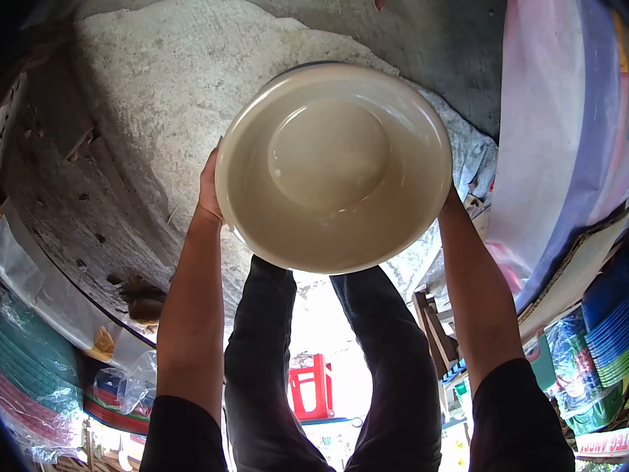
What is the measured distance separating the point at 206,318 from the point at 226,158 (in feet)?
0.625

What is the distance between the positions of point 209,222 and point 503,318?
39.5cm

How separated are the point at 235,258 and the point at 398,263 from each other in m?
0.566

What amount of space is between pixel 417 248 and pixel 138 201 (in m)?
0.916

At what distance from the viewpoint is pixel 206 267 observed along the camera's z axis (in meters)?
0.286

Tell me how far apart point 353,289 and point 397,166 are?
11.02 inches

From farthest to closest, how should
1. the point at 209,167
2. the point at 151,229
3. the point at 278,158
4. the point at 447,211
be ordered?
the point at 151,229
the point at 278,158
the point at 447,211
the point at 209,167

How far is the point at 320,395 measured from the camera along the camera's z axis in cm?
128.4

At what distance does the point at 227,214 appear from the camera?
0.318 m

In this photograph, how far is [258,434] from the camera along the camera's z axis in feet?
0.926

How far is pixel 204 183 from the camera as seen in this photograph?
1.017 feet

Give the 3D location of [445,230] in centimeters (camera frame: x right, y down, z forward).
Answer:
(20.2, -1.0, 33.8)

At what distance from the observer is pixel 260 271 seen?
0.557m

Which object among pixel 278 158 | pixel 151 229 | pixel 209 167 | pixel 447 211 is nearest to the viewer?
pixel 209 167

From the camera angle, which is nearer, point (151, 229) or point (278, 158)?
point (278, 158)

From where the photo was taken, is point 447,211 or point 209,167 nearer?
point 209,167

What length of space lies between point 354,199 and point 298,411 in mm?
1640

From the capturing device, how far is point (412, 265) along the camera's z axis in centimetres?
85.6

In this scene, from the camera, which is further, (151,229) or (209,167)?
(151,229)

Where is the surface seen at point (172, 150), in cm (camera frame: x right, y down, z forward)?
(-34.1, -20.5, 48.3)

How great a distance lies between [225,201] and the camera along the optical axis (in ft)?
0.993

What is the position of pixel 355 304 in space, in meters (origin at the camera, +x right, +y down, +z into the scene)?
(0.086, 0.145, 0.495)

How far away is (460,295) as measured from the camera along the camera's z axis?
0.889 ft
